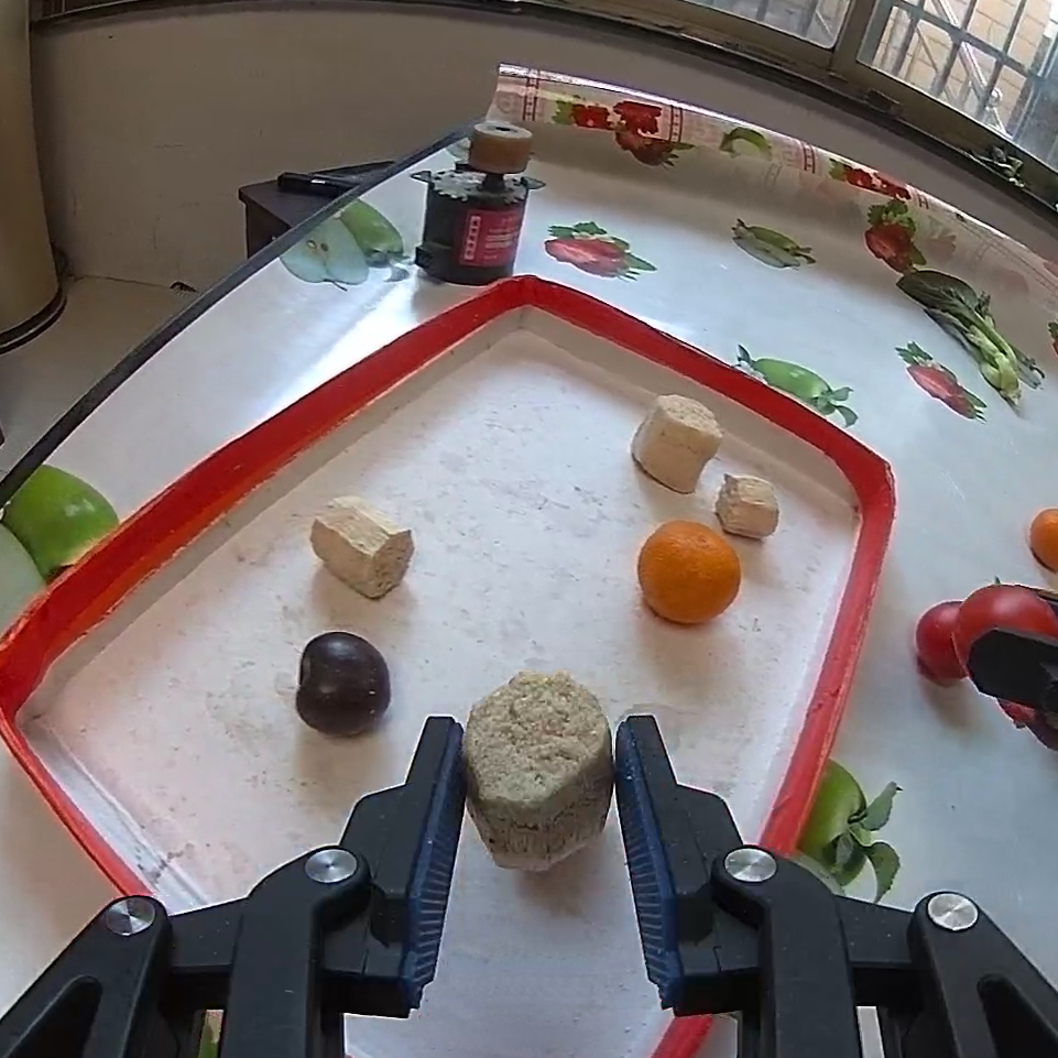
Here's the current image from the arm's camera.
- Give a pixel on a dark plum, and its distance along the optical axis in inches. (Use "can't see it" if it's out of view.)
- (341, 683), 7 inches
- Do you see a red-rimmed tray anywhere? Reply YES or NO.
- YES
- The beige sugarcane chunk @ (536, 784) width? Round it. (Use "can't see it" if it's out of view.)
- ~1 inch
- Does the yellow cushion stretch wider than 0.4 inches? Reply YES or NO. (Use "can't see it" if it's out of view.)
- can't see it
